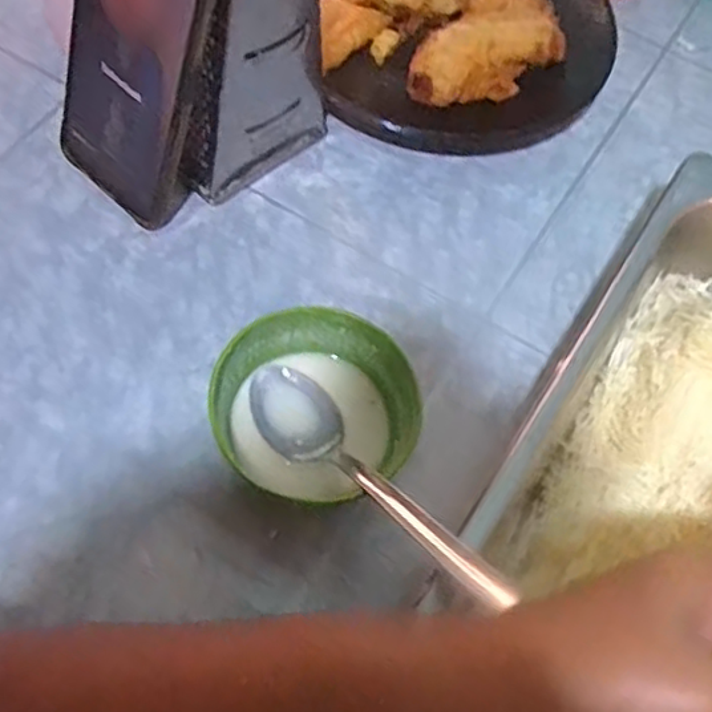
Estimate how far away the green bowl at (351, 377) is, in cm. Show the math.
Edge pixels: (207, 406), (422, 406)
Actual span: about 10.1 cm
Apparent span = 422 - 207 = 215 px
Focal length: about 780 px
Depth = focal length * actual span / apparent span = 780 * 10.1 / 215 = 36.6 cm
